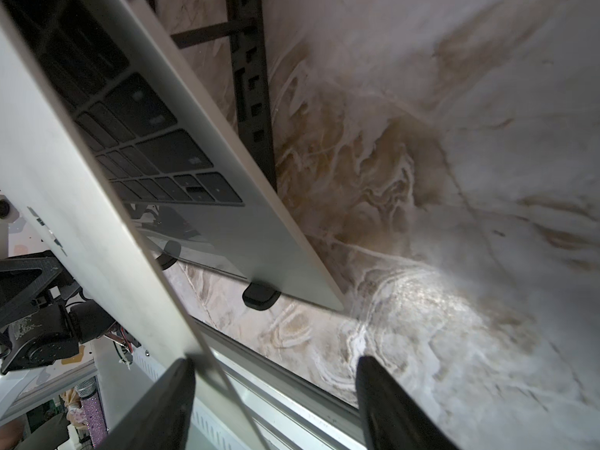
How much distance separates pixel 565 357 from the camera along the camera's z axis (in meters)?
0.115

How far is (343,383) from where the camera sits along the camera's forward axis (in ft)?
0.599

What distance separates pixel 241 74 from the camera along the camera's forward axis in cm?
18.6

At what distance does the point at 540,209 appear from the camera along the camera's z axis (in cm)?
11.1

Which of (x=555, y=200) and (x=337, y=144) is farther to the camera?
(x=337, y=144)

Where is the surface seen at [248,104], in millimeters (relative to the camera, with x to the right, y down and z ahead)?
(-38, -82, 185)

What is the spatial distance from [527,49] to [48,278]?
401 millimetres

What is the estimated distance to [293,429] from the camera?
22.0 cm

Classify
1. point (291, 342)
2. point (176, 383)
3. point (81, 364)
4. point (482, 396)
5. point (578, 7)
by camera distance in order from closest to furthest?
1. point (176, 383)
2. point (578, 7)
3. point (482, 396)
4. point (291, 342)
5. point (81, 364)

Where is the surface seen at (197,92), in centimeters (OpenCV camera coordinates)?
(-2.9, -3.5, 7.0)

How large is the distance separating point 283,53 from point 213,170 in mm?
113

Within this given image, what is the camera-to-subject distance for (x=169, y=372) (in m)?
0.079

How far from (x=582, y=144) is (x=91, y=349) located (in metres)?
0.955

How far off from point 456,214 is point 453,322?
5.0 cm

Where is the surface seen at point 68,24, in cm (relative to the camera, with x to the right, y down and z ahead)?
(-6.4, -5.2, 6.5)

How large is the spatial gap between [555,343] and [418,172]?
0.278 feet

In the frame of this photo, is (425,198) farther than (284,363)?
No

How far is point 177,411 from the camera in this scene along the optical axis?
3.03 inches

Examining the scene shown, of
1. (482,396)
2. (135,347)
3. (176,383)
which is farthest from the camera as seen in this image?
(135,347)

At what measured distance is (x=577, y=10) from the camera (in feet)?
0.319

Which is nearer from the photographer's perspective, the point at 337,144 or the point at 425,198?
the point at 425,198

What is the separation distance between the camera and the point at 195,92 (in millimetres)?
69

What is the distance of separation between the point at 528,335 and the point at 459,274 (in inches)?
1.28
